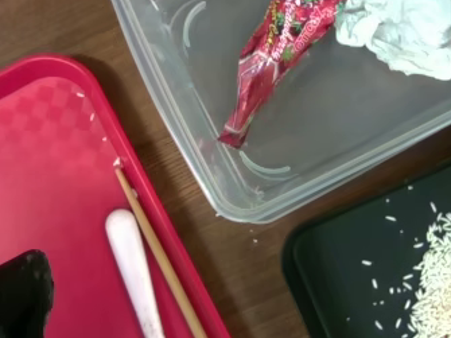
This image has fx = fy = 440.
If some code reports x(the white tissue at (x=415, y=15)) > x(the red snack wrapper) for this photo, which way across the image, right or left, does its x-axis run?
right

Fill the blank with left or right so the sentence is incorrect for the camera view: 'The gripper is not to the ___ of the white tissue.'
left

Swinging the camera to the right, is the red snack wrapper lost from view later or earlier than the middle of the current shot?
later

